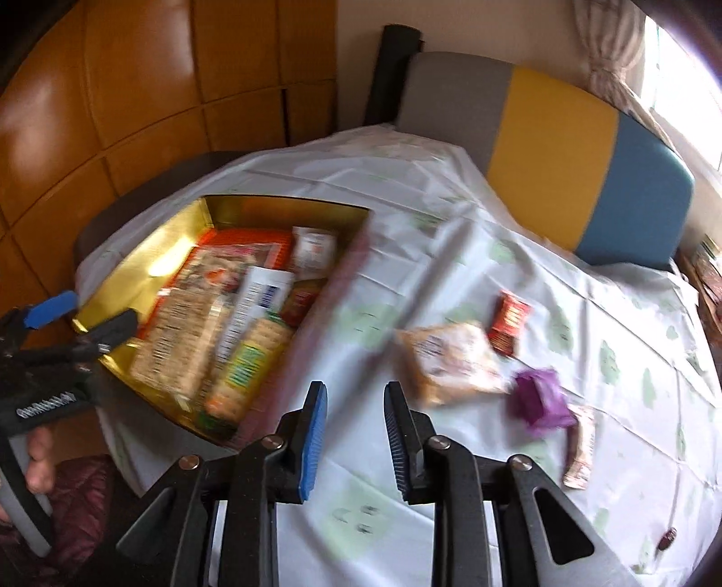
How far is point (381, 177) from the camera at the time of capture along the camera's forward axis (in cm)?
47.8

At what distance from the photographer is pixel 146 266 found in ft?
0.974

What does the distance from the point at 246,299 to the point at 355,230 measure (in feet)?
0.503

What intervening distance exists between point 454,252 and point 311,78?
1.267 m

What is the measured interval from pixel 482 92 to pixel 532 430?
3.164ft

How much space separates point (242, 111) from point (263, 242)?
0.915 meters

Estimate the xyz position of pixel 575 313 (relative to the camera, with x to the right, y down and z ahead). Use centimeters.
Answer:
(28.4, -0.2, 27.5)

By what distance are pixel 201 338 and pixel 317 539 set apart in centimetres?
18.1

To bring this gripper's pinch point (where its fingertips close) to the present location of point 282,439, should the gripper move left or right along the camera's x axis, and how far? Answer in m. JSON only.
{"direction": "left", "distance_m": 0.024}

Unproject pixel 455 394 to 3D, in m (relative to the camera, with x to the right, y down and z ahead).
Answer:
(0.077, 0.061, 0.198)

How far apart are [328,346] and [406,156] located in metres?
0.564

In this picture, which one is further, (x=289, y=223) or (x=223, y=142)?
(x=223, y=142)

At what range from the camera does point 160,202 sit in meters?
0.470

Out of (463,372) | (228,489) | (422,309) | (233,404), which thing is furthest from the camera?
(422,309)

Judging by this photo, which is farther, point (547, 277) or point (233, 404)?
point (547, 277)

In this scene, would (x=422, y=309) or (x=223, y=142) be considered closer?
(x=422, y=309)

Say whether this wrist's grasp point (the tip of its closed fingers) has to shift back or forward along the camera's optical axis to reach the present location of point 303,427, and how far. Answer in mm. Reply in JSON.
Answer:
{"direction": "back", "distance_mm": 40}

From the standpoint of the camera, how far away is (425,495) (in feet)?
0.210

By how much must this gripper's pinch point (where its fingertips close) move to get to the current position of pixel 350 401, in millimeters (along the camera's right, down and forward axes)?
(-4, 31, 82)

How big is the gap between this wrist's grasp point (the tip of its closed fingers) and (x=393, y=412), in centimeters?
3.7

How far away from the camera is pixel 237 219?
0.366 meters

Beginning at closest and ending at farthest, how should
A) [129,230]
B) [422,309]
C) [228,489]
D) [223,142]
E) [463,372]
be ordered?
[228,489] < [463,372] < [422,309] < [129,230] < [223,142]

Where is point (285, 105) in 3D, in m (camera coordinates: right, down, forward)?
(-0.306, -0.932, 0.945)

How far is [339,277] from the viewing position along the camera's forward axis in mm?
231

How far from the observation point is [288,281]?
27.2cm

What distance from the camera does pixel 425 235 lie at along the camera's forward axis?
34.4 cm

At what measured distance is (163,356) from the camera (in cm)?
19.7
